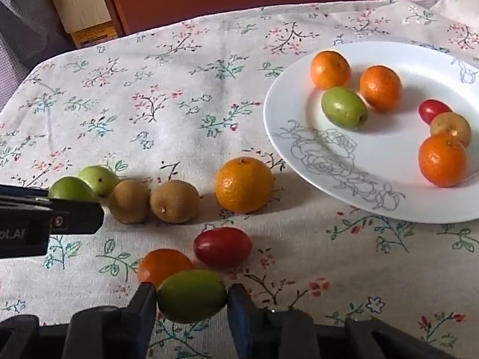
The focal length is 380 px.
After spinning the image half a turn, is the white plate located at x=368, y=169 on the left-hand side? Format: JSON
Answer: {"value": "yes"}
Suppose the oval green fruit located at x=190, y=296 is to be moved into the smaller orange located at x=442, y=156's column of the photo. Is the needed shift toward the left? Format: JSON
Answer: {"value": "no"}
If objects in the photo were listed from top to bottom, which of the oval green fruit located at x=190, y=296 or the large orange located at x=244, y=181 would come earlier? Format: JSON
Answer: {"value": "the large orange"}
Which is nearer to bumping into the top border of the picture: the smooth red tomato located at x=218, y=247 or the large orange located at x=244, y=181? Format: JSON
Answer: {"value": "the large orange"}
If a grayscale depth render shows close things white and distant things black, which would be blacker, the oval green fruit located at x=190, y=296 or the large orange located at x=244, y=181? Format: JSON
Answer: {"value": "the large orange"}
